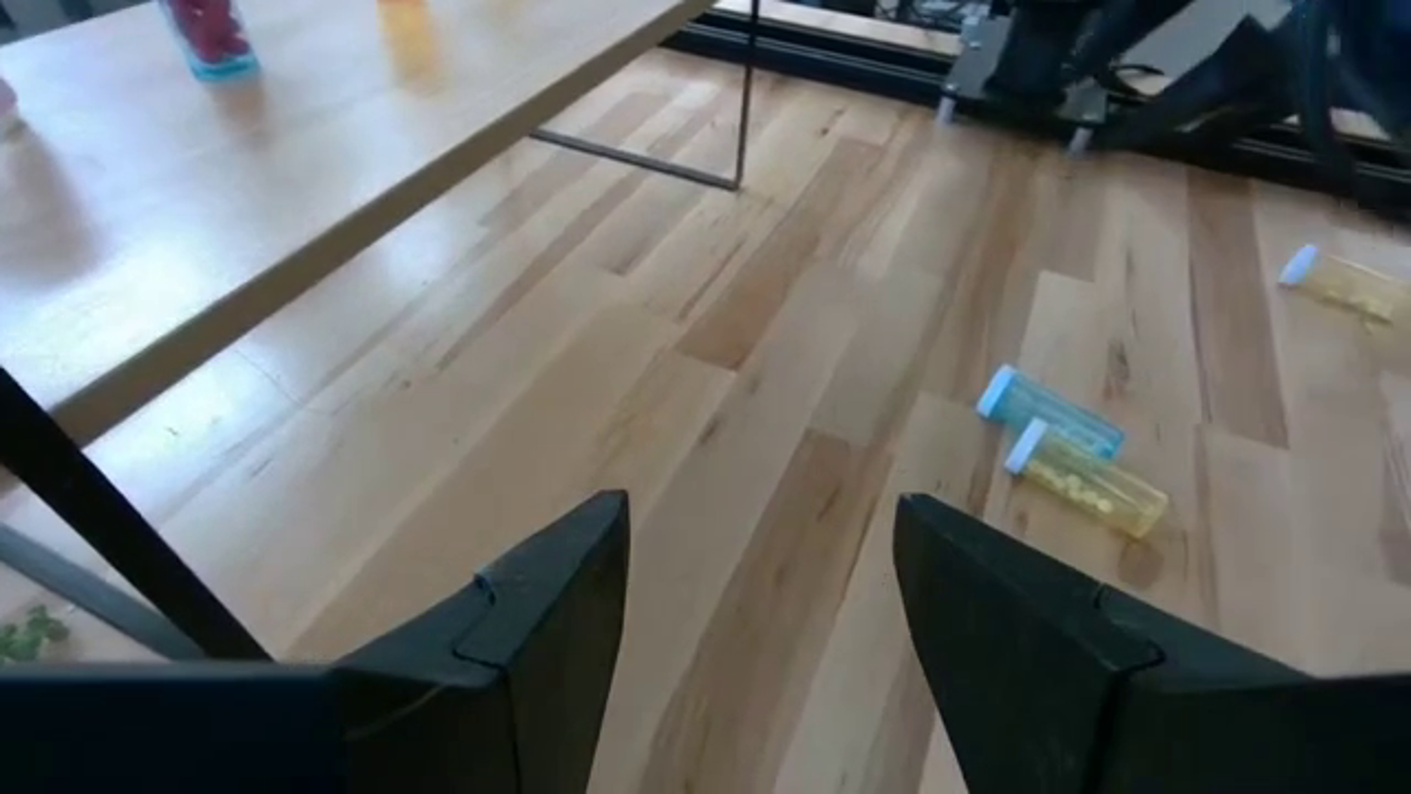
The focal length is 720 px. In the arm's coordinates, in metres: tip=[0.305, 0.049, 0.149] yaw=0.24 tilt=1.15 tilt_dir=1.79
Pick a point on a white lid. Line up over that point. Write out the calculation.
White lid: pixel (1021, 453)
Spot straight below the gripper: below the picture
Gap right in the picture: about 0.133 m
Gap up in the picture: about 0.147 m
Picture right, in the arm's axes = (cos(yaw), sin(yaw)) = (cos(0.24), sin(0.24)) = (0.971, 0.238)
Picture up, in the arm's axes = (-sin(yaw), cos(yaw)) = (-0.238, 0.971)
Move = gap right * picture right + gap up * picture up = 0.133 * (0.971, 0.238) + 0.147 * (-0.238, 0.971) = (0.094, 0.174) m
Goal = tip + move = (0.305, 0.049) + (0.094, 0.174) = (0.399, 0.223) m
Distance to move = sqrt(0.094^2 + 0.174^2) = 0.198 m
Already lined up (within 0.02 m)? 0.198 >= 0.02, so no
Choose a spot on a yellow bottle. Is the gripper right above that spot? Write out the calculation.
Yellow bottle: pixel (1094, 486)
Spot straight below the gripper: below the picture
Gap right in the picture: about 0.166 m
Gap up in the picture: about 0.136 m
Picture right, in the arm's axes = (cos(yaw), sin(yaw)) = (cos(0.24), sin(0.24)) = (0.971, 0.238)
Picture up, in the arm's axes = (-sin(yaw), cos(yaw)) = (-0.238, 0.971)
Move = gap right * picture right + gap up * picture up = 0.166 * (0.971, 0.238) + 0.136 * (-0.238, 0.971) = (0.129, 0.172) m
Goal = tip + move = (0.305, 0.049) + (0.129, 0.172) = (0.434, 0.221) m
Distance to move = sqrt(0.129^2 + 0.172^2) = 0.215 m
Lined up (within 0.02 m)? 0.215 >= 0.02, so no
